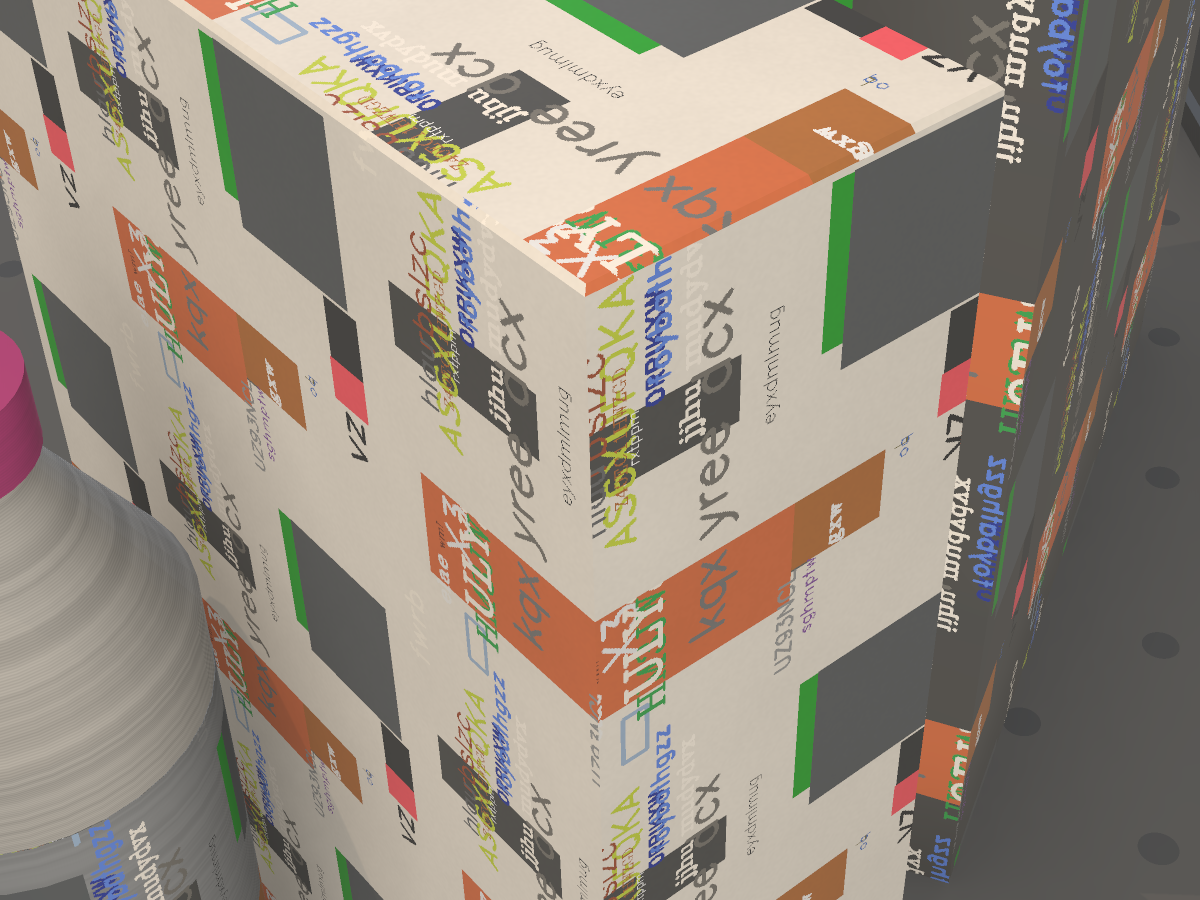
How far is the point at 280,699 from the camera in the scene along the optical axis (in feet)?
1.078

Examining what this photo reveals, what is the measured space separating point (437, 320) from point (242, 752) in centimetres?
16.1

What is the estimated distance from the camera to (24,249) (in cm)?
33.3

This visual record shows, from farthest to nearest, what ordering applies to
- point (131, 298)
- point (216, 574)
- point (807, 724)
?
point (216, 574) → point (131, 298) → point (807, 724)

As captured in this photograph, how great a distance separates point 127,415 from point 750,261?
0.152m

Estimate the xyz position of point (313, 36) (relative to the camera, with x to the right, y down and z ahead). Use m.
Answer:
(-0.033, -0.048, 0.234)

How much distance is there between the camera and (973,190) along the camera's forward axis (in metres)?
0.229

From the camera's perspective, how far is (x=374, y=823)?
31.7 centimetres

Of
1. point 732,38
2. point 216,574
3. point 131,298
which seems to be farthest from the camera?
point 216,574

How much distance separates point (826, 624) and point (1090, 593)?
21.9 cm

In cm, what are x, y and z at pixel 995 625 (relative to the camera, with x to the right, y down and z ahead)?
(7.2, 3.2, 36.4)

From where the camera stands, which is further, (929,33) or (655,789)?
(929,33)

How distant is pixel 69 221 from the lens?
0.309 metres

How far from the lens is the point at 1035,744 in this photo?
425 mm

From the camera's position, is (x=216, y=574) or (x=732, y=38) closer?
(x=732, y=38)

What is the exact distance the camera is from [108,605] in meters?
0.291

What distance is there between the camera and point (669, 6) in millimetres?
238

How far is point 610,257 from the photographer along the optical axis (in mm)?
198

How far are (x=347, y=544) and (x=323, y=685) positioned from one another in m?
0.042

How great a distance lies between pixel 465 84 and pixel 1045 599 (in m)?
0.267

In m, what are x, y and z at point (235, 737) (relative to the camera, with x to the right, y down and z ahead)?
(-0.065, 0.052, 0.359)
